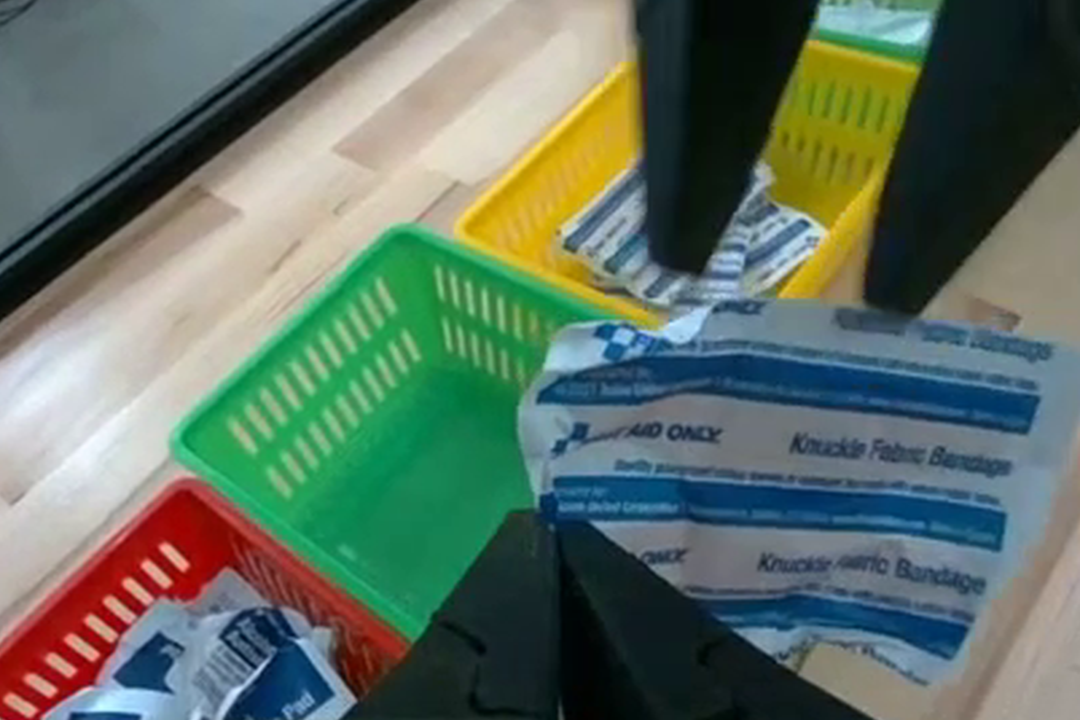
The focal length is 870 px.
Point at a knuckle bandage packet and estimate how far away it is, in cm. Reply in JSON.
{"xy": [807, 447], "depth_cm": 11.1}
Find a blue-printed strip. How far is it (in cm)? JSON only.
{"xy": [592, 498], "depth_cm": 11.1}
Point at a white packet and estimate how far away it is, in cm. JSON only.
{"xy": [103, 713], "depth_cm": 21.9}
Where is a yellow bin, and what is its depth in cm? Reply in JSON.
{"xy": [847, 90], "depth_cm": 32.6}
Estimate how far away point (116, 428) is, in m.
0.349
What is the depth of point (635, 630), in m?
0.075
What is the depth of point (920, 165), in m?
0.102
